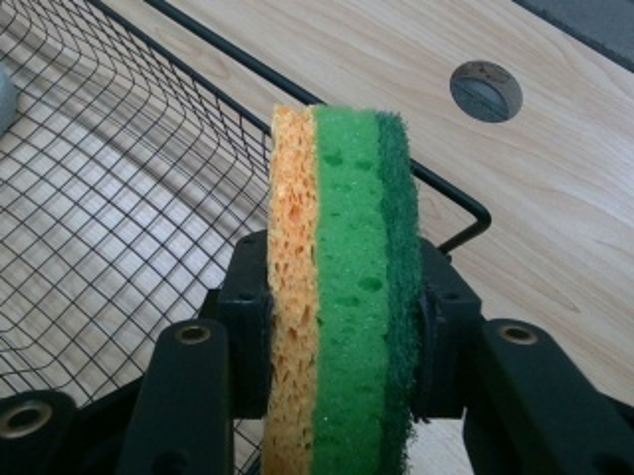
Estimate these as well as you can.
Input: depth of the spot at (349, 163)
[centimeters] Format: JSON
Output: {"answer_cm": 7.8}
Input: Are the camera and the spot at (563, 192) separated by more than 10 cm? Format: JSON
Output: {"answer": true}
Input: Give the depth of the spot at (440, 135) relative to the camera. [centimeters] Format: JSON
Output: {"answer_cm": 27.5}
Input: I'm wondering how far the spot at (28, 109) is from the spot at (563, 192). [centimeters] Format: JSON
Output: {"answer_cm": 32.6}
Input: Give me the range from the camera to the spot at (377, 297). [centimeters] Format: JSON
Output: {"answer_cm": 7.3}
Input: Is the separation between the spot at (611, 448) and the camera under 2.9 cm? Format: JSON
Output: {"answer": false}
